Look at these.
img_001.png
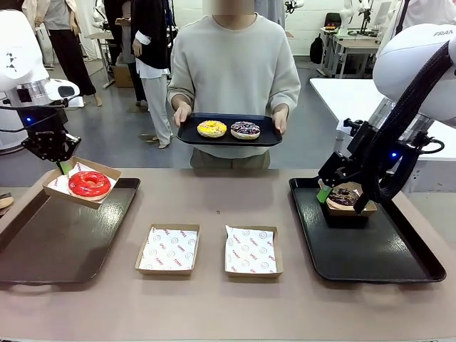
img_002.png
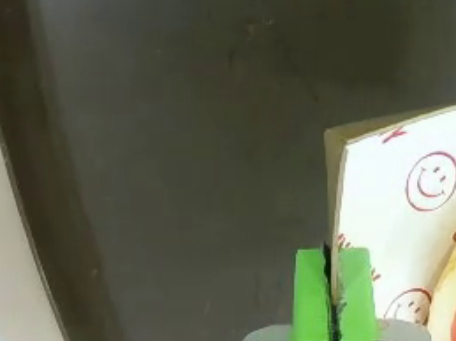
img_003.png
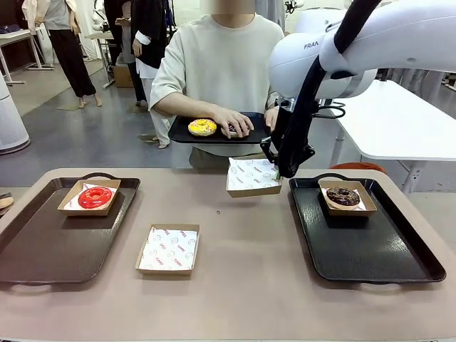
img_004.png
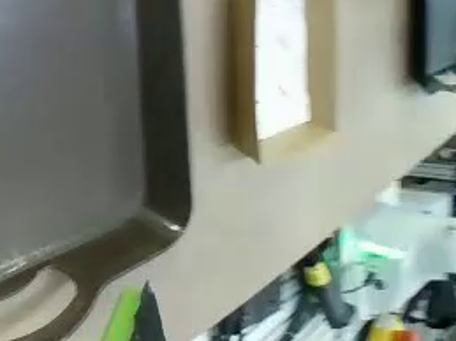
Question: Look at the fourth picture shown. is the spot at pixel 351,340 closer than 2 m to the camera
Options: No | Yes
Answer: Yes

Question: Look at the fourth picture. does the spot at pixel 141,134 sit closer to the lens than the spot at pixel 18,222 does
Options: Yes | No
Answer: No

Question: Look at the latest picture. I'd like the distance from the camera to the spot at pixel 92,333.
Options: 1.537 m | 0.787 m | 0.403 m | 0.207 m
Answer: 0.403 m

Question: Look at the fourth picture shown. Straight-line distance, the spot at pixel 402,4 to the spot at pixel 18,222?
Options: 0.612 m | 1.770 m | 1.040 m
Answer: 0.612 m

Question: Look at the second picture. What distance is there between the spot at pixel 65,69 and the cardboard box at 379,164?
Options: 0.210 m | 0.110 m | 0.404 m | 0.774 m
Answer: 0.210 m

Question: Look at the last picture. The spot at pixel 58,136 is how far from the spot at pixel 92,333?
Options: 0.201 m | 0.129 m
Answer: 0.129 m

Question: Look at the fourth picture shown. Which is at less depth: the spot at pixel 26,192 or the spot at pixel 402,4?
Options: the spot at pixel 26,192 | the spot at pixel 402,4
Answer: the spot at pixel 26,192

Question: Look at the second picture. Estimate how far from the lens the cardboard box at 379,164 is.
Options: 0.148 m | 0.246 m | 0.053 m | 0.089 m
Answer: 0.148 m

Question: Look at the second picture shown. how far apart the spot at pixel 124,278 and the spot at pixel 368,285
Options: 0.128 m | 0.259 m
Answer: 0.259 m

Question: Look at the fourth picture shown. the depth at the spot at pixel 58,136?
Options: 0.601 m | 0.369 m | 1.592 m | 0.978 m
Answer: 0.369 m

